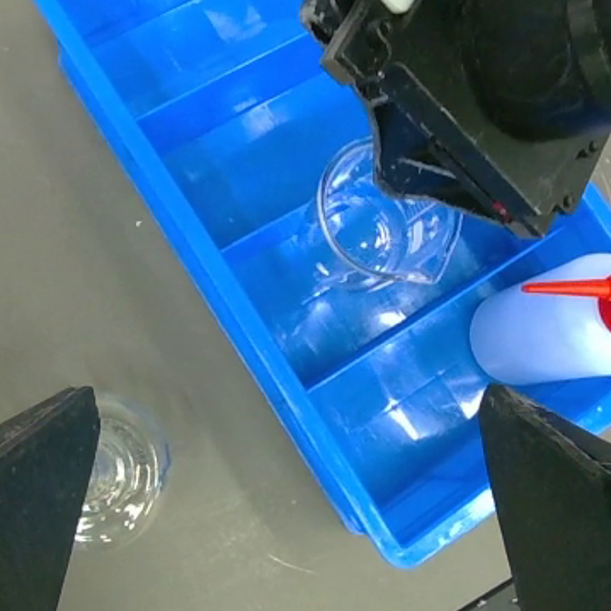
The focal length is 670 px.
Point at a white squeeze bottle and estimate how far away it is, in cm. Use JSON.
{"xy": [596, 315], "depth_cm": 29.6}
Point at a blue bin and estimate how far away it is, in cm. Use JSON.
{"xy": [167, 5], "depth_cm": 41.5}
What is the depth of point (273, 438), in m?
0.38
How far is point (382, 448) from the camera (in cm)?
38.7
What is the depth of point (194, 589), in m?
0.36
